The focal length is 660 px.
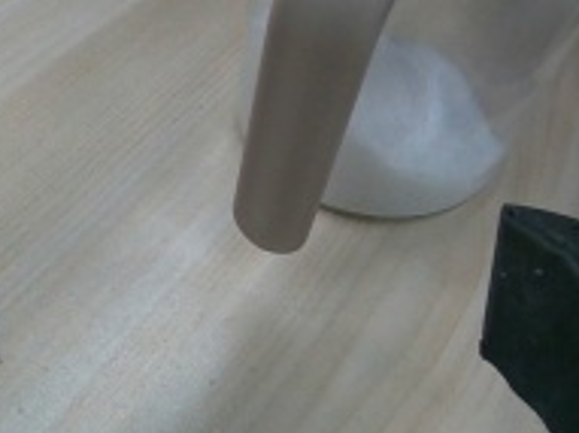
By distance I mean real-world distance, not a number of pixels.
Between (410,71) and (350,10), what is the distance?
0.04 m

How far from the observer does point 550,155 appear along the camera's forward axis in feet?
0.69

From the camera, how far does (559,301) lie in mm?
88

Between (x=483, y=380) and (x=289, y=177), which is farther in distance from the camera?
(x=483, y=380)

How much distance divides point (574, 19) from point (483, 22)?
0.03 meters

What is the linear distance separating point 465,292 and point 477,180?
0.104 feet

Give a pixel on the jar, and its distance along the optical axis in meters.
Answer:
(438, 13), 0.131 meters

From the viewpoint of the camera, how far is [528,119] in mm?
220

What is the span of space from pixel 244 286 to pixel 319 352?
0.03 meters

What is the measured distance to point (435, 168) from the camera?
6.81 inches

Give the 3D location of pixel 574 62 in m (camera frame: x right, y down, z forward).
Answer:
(0.097, -0.054, 0.242)

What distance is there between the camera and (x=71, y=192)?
174 millimetres

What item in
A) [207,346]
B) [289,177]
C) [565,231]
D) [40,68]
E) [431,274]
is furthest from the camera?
[40,68]

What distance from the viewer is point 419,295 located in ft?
0.57

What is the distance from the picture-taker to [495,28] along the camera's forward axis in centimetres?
13.7

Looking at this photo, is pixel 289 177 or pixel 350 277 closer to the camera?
pixel 289 177

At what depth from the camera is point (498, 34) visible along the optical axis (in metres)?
0.14

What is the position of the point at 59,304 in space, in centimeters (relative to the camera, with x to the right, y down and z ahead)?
(-5.6, 2.2, 15.5)

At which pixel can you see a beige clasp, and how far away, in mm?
(298, 89), 113 mm
